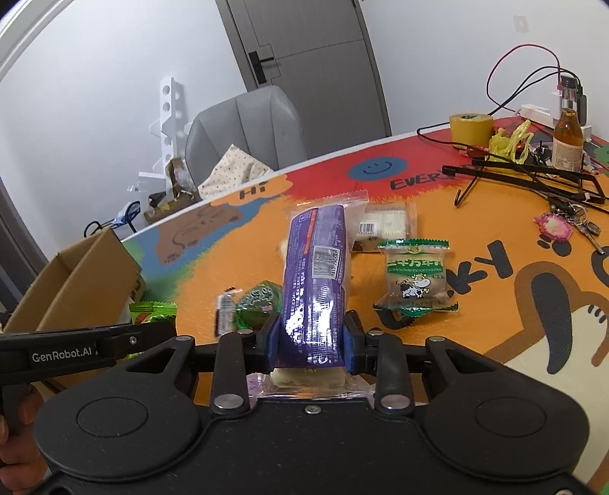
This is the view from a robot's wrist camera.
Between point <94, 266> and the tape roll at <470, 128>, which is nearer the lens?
point <94, 266>

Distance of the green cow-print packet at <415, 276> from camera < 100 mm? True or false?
false

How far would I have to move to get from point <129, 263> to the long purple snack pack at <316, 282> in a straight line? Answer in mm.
294

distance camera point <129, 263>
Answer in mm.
312

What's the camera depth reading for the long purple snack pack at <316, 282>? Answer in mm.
138

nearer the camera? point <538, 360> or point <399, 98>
point <538, 360>

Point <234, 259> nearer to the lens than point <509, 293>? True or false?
false

